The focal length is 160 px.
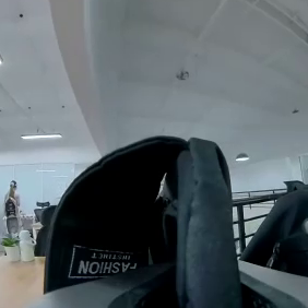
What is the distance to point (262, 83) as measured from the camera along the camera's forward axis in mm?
3483

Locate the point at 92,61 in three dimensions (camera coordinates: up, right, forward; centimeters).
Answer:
(82.8, -58.8, 147.2)

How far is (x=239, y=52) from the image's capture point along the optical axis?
2769 millimetres

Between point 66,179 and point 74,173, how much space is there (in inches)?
14.59

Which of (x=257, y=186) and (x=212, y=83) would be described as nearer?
(x=212, y=83)

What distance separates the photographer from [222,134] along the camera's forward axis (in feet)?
20.488

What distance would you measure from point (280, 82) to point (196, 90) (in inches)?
86.48

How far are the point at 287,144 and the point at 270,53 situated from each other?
442.1 centimetres

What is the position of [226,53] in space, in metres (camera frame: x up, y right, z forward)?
(2.085, 1.305, 2.872)

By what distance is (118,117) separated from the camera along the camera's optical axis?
5409mm

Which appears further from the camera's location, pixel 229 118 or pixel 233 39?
pixel 229 118

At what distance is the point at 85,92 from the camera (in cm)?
178.3

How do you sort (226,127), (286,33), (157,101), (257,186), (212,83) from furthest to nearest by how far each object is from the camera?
(257,186) → (226,127) → (157,101) → (212,83) → (286,33)

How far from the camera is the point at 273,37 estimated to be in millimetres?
2214

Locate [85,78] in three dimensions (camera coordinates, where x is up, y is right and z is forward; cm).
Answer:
(70.7, -66.0, 155.2)

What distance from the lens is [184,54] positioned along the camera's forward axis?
120.73 inches

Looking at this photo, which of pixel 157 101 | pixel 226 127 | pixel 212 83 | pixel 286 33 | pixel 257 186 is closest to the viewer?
pixel 286 33

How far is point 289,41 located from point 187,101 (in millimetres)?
2955

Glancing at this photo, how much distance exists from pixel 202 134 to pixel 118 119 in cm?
318.9

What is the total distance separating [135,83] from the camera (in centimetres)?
399.1

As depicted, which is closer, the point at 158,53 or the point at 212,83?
the point at 158,53

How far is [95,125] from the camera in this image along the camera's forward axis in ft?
8.587

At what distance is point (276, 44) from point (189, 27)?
5.544ft
